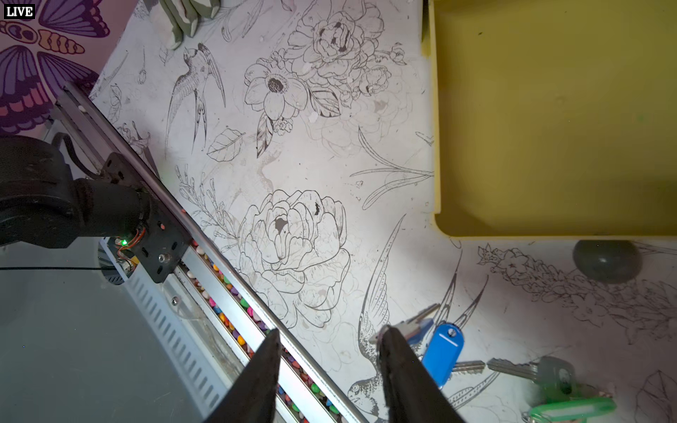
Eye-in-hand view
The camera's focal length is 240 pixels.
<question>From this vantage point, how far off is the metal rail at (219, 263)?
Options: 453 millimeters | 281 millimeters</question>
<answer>281 millimeters</answer>
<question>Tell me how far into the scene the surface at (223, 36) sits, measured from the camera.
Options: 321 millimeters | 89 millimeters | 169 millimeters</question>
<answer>321 millimeters</answer>
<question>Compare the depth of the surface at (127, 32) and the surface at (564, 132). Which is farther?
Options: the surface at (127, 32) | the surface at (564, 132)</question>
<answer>the surface at (127, 32)</answer>
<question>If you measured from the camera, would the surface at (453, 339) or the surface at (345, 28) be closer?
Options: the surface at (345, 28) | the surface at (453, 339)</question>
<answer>the surface at (453, 339)</answer>
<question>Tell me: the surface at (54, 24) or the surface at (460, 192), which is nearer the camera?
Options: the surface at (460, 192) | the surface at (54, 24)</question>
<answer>the surface at (460, 192)</answer>
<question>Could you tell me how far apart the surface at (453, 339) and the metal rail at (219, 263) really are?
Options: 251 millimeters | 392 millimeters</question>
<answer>251 millimeters</answer>
